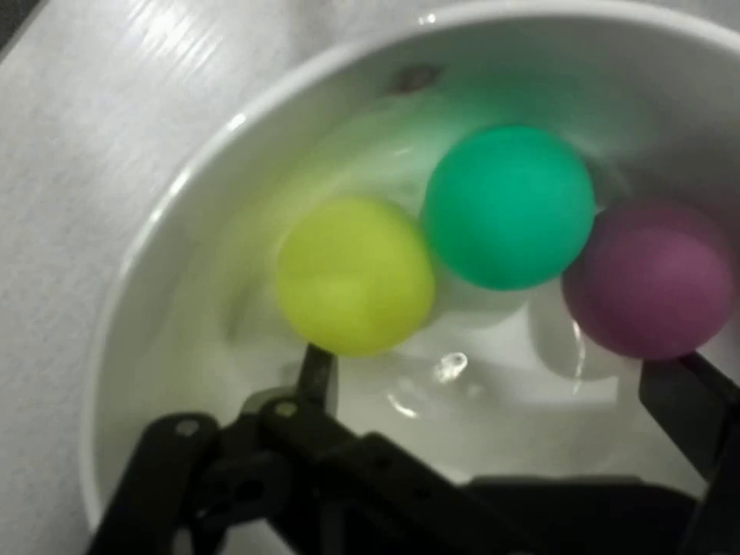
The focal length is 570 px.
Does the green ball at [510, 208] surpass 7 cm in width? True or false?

false

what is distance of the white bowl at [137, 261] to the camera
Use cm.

Around 10.6 cm.

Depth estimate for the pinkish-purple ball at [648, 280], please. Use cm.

That's 13.2 cm.

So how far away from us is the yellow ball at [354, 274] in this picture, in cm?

Around 13.7 cm.

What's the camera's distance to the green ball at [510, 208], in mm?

125 mm from the camera.

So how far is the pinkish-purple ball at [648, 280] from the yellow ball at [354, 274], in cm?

Roughly 6.9 cm.

